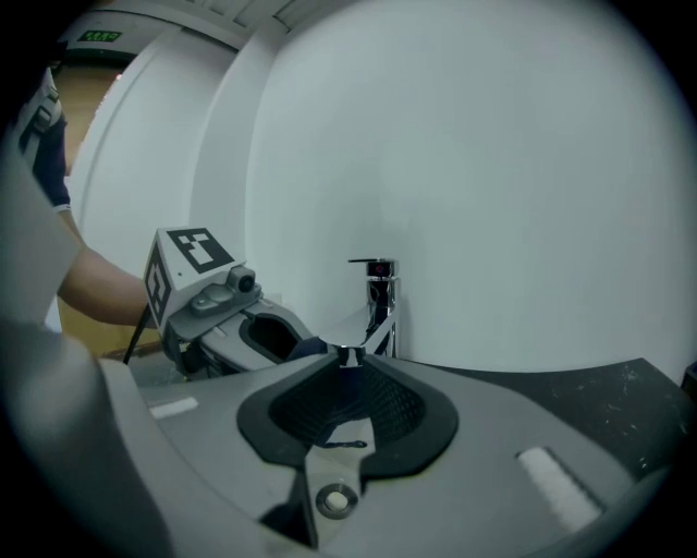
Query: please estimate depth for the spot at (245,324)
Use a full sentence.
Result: Along the camera's viewing axis, the spot at (245,324) is 12.4 centimetres out.
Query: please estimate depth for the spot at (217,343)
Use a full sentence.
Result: Along the camera's viewing axis, the spot at (217,343) is 9.4 centimetres out.
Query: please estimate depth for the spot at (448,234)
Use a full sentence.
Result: Along the camera's viewing axis, the spot at (448,234) is 22.2 centimetres out.
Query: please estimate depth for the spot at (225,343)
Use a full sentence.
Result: Along the camera's viewing axis, the spot at (225,343) is 9.8 centimetres out.
